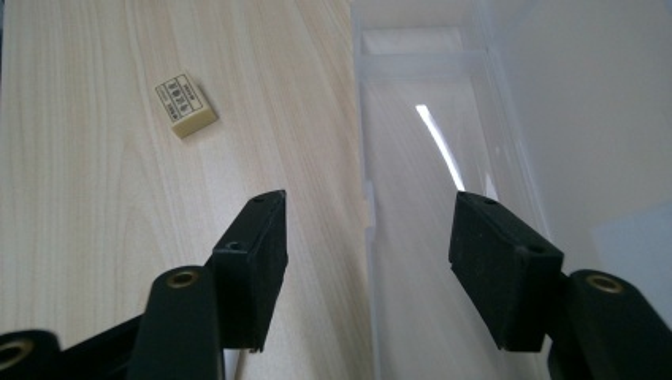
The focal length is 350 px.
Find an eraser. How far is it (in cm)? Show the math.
Pixel: (189, 113)
Edges: (171, 78), (197, 129)
Apparent span = sqrt((197 - 171)^2 + (129 - 78)^2) = 57 px
Physical span ≈ 3.2 cm
Distance = focal length * physical span / apparent span = 350 * 3.2 / 57 = 19.6 cm
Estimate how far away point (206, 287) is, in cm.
6.3
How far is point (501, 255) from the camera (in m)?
0.075
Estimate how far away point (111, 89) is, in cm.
20.6
